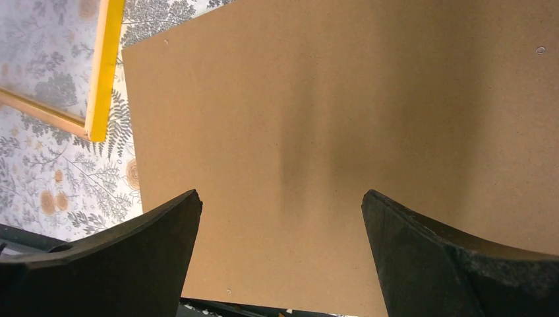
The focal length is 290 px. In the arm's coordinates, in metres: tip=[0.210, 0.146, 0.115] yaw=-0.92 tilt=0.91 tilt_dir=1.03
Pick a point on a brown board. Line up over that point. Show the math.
Brown board: pixel (329, 99)
Going straight down, the gripper lands at: (335, 176)
Gap right in the image ≈ -0.005 m
Gap up in the image ≈ 0.066 m
Image right, in the arm's axes = (cos(yaw), sin(yaw)) = (cos(-0.92), sin(-0.92)) = (0.606, -0.796)
Image up, in the arm's axes = (-sin(yaw), cos(yaw)) = (0.796, 0.606)
Move = gap right · image right + gap up · image up = -0.005 · (0.606, -0.796) + 0.066 · (0.796, 0.606) = (0.050, 0.044) m
New position = tip + move = (0.210, 0.146) + (0.050, 0.044) = (0.260, 0.190) m
Distance to move = √(0.050² + 0.044²) = 0.067 m
Already lined up (within 0.02 m)? 0.067 ≥ 0.02, so no
